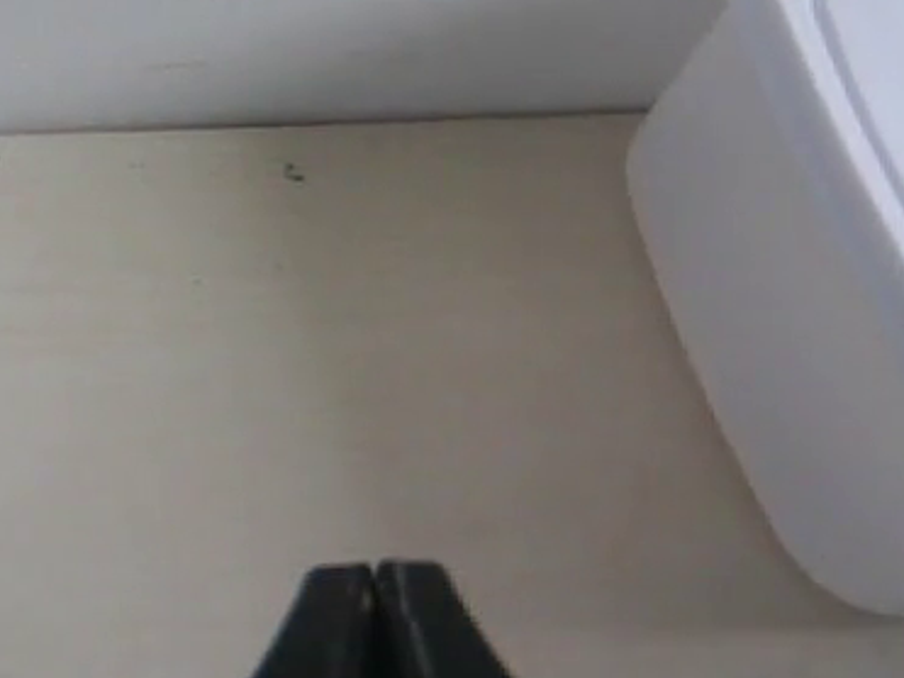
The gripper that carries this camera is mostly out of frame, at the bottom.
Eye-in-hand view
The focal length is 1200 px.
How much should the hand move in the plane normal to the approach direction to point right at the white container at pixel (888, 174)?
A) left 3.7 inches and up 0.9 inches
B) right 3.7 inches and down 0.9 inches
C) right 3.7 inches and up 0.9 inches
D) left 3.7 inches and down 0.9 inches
C) right 3.7 inches and up 0.9 inches
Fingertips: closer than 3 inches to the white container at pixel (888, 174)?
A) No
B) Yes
A) No
